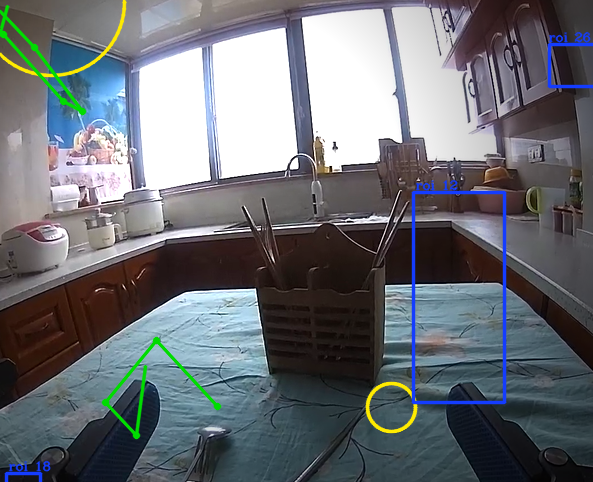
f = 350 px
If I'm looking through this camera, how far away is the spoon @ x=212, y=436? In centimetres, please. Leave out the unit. 29
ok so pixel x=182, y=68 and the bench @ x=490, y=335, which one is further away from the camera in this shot pixel x=182, y=68
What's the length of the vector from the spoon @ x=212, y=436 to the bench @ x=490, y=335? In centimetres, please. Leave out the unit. 41
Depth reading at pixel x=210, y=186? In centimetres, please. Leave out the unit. 230
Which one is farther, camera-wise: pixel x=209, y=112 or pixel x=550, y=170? pixel x=209, y=112
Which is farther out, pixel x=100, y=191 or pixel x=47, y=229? pixel x=100, y=191
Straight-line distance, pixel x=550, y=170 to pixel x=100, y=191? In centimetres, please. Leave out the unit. 268
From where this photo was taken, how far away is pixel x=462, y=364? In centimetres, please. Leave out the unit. 38
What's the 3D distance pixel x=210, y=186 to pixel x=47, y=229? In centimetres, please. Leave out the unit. 122
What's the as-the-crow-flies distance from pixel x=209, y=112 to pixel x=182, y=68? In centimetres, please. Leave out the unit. 46
